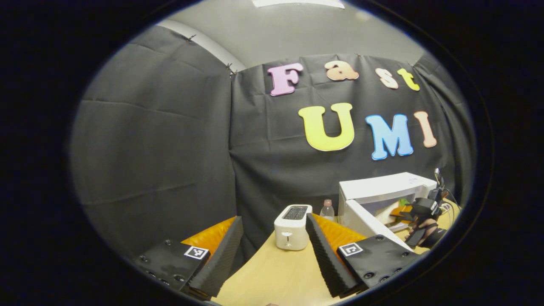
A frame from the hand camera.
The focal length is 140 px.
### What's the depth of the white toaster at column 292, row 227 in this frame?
The white toaster at column 292, row 227 sits about 0.435 metres away.

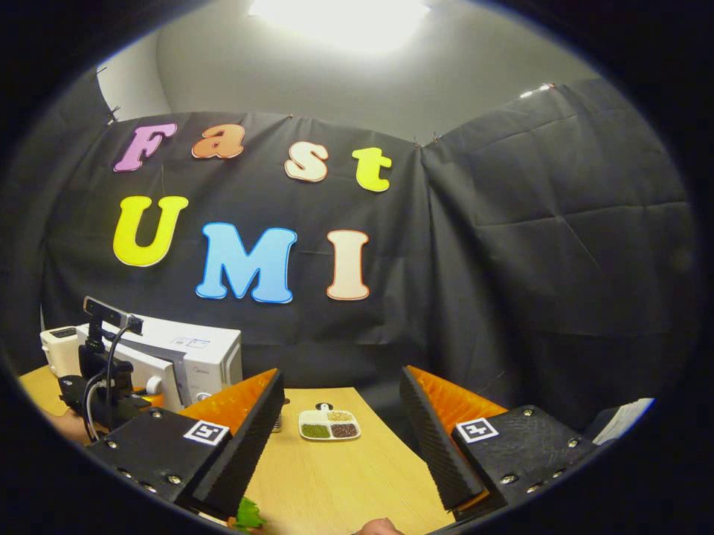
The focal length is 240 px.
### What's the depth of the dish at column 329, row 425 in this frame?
The dish at column 329, row 425 sits about 0.476 metres away.

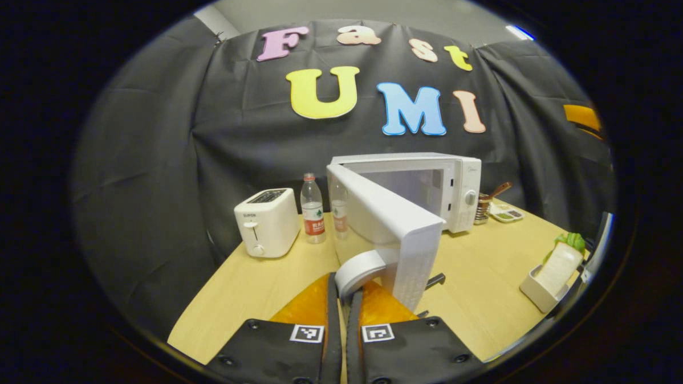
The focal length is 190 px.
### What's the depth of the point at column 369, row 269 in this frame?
The point at column 369, row 269 sits about 0.120 metres away.

